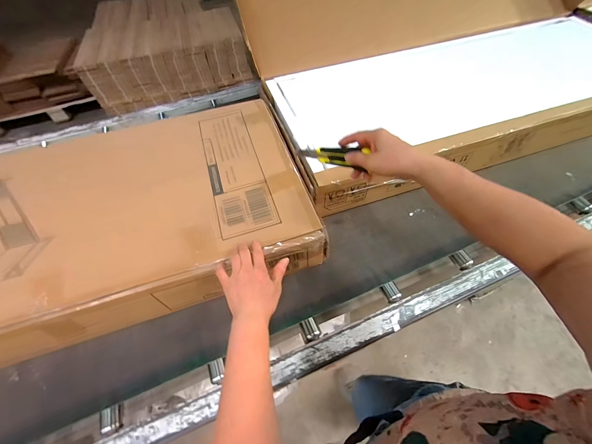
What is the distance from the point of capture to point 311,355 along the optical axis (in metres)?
0.511

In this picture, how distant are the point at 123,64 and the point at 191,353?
2.069 m

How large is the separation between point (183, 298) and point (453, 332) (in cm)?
134.1

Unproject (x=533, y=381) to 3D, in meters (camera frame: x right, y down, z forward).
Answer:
(1.029, 0.692, 1.126)

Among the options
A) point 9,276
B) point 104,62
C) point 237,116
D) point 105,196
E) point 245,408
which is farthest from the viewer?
point 104,62

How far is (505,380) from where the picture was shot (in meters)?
1.160

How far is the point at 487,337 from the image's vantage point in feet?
4.218

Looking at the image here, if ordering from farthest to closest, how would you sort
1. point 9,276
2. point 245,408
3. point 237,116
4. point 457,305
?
point 457,305
point 237,116
point 9,276
point 245,408

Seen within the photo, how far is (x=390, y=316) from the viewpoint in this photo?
0.549 meters

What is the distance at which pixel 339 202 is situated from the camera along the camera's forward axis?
648 mm

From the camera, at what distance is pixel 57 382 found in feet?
1.671

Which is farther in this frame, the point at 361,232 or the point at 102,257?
the point at 361,232

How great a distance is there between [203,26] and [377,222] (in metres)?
2.275

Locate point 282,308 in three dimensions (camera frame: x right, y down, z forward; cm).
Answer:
(-2.9, 18.6, 55.8)

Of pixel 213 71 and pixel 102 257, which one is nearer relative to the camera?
pixel 102 257

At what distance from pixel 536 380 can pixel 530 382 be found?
26 mm

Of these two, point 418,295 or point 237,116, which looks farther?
point 237,116

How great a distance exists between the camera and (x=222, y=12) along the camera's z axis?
215.7cm

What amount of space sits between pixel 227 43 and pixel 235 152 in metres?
1.663

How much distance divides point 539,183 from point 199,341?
3.174 ft

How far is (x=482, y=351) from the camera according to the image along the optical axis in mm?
1245

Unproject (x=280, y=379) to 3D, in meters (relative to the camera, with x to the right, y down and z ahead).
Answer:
(-0.030, 0.300, 0.495)

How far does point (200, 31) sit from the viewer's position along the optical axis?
6.587ft
